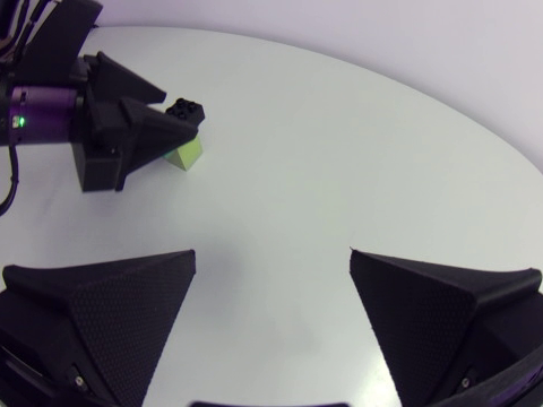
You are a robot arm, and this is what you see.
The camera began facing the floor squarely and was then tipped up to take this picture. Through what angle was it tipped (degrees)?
Around 28 deg

